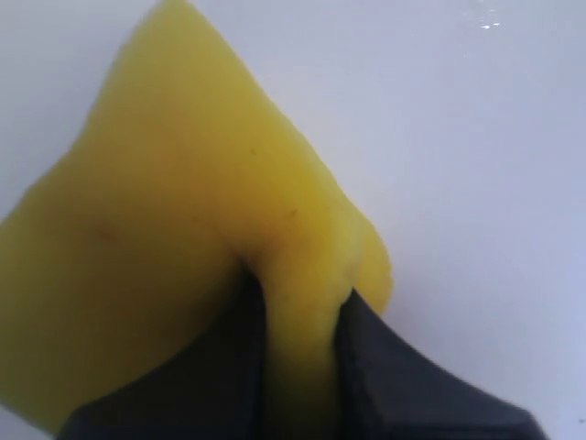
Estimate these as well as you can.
I'd like to know the distance between pixel (432, 423) and pixel (395, 123). (Unit: millimeters)
108 mm
Along the viewing direction, how far away is pixel (432, 423)? (Unit: millimeters)
54 mm
the depth at pixel (76, 272)? (Unit: millimeters)
132 mm
Which lies at the greater depth: pixel (497, 402) or pixel (16, 328)?
pixel (16, 328)
Pixel (179, 265) and pixel (359, 352): which is further from the camera?
pixel (179, 265)
please estimate depth for pixel (395, 123)
(Unit: millimeters)
147 mm
